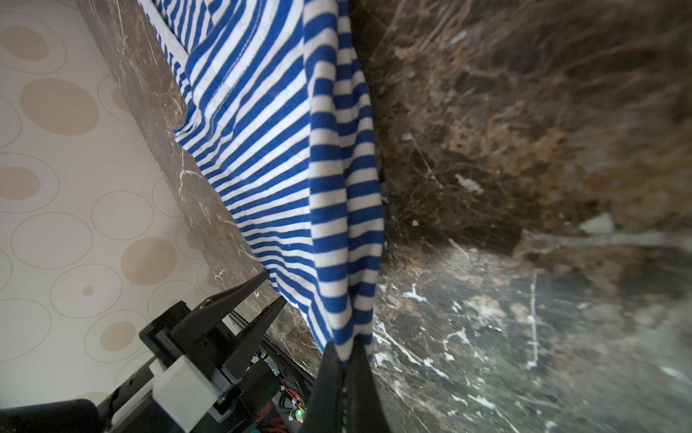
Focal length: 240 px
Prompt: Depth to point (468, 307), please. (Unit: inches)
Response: Around 4 inches.

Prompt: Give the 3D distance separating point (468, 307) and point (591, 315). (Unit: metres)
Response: Somewhere around 0.04 metres.

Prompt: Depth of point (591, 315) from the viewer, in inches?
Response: Approximately 3 inches.

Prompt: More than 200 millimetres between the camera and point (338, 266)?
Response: No

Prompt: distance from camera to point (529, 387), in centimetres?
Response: I'd say 10 centimetres.

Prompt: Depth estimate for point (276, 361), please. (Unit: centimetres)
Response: It's roughly 42 centimetres from the lens.

